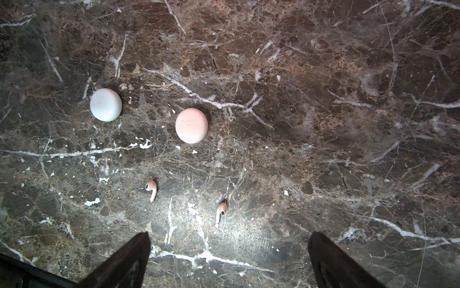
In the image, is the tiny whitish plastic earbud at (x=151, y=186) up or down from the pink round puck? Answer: Down
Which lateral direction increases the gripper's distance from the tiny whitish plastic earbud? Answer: Right
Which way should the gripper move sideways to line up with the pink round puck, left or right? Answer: Left
